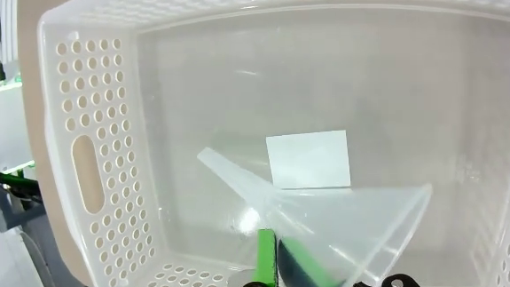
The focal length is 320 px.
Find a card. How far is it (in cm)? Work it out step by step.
Location: (309, 158)
Endpoints: (270, 165), (347, 158)
Span in the image = √((347 − 270)² + (165 − 158)²) = 77 px
True span ≈ 4.9 cm
Distance = focal length × true span / span in the image = 320 × 4.9 / 77 = 20.4 cm
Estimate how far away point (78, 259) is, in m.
0.329
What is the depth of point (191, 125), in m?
0.214
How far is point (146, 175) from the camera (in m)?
0.240
